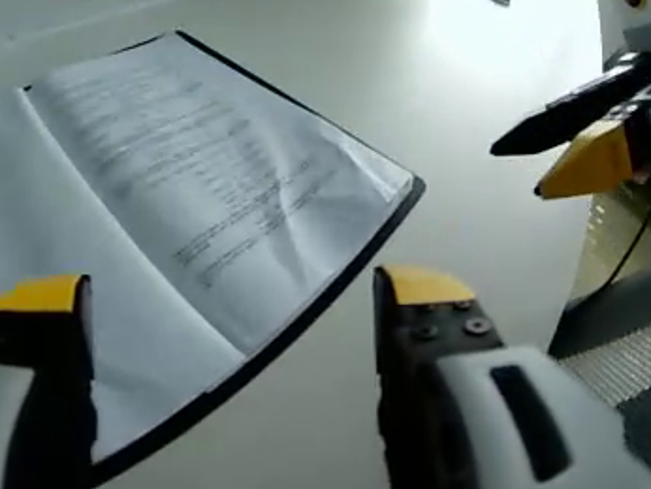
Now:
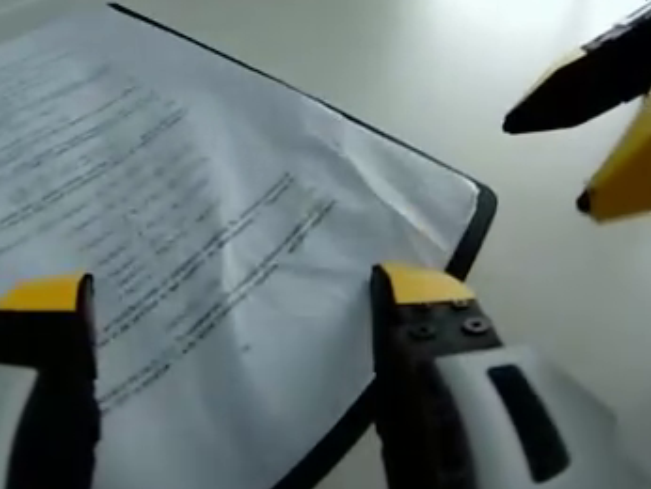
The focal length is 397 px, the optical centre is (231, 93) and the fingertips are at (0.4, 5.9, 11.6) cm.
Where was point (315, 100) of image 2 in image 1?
[331, 124]
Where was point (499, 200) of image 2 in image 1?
[427, 186]
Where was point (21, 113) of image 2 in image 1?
[142, 108]
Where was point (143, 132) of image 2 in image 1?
[230, 129]
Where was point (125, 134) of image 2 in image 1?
[217, 129]
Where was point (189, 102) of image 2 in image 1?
[255, 115]
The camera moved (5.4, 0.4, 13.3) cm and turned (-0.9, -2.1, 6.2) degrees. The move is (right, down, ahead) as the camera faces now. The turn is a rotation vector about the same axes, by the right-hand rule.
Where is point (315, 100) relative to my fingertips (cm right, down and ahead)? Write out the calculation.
Match in image 1: (331, 124)
Lens distortion: too large to triangulate
Depth by eye ≈ 21.1 cm
Right of the camera = (x − centre x) × depth / focal length = (315 − 231) × 21.1 / 397 = 4.5 cm
Down from the camera = (y − centre y) × depth / focal length = (100 − 93) × 21.1 / 397 = 0.4 cm
Offset = (right, down, depth) − fingertips = (4.5, 0.4, 21.1) − (0.4, 5.9, 11.6) = (4.1, -5.5, 9.5) cm
Would the fingertips close on that exact spot? no
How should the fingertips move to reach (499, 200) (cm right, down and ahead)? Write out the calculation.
Match in image 1: (427, 186)
Lens distortion: too large to triangulate
Depth by eye ≈ 14.4 cm
Right of the camera ≈ 12.1 cm
Down from the camera ≈ 4.8 cm
Offset = (right, down, depth) − fingertips = (12.1, 4.8, 14.4) − (0.4, 5.9, 11.6) = (11.7, -1.1, 2.8) cm
Would the fingertips close on that exact spot? no
